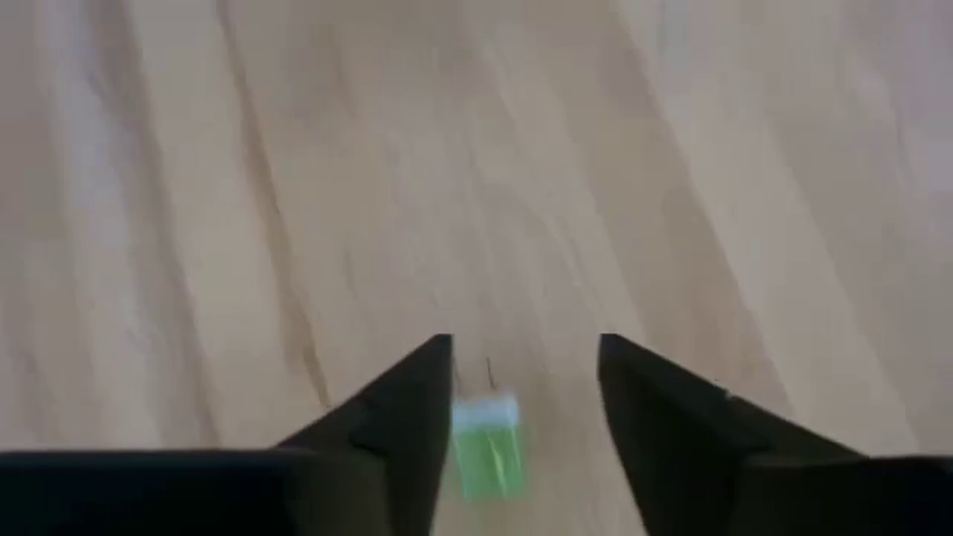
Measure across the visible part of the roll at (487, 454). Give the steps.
Actual size: about 4.0 cm
Edges: (482, 398), (491, 497)
Apparent size = sqrt((491 - 482)^2 + (497 - 398)^2) = 99 px
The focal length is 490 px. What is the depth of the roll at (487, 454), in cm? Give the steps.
Depth = focal length * actual size / apparent size = 490 * 4.0 / 99 = 19.8 cm
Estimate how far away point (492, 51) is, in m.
0.241
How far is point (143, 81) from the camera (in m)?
0.237
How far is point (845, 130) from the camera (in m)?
0.234
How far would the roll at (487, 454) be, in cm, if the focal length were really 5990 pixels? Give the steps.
Depth = focal length * actual size / apparent size = 5990 * 4.0 / 99 = 242.0 cm
